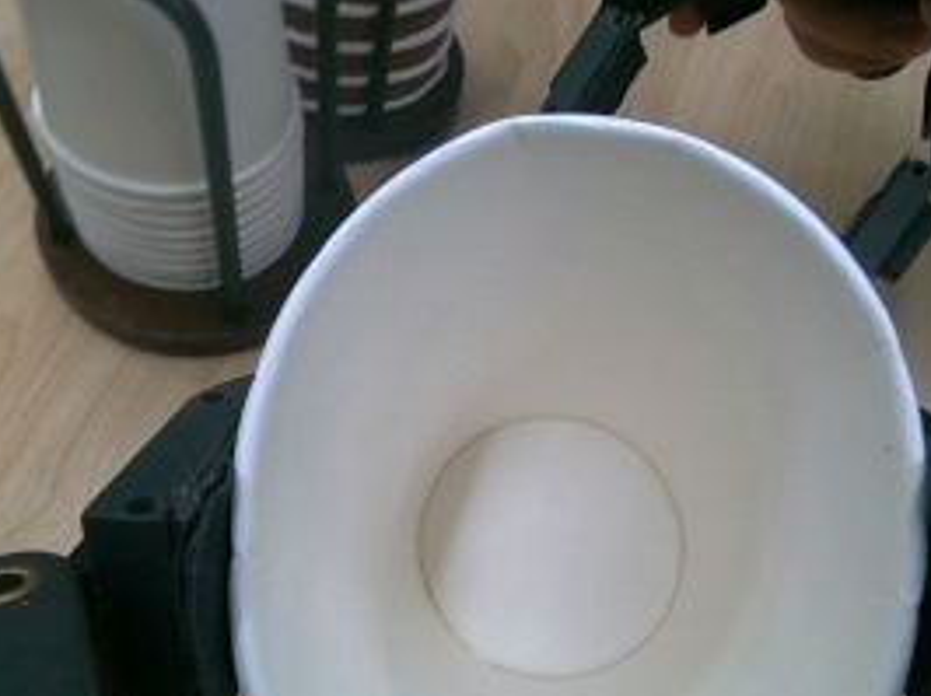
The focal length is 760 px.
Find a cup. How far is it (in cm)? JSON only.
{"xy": [561, 515], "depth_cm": 12.7}
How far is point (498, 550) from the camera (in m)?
0.127
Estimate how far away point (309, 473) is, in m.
0.084
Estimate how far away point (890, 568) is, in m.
0.076
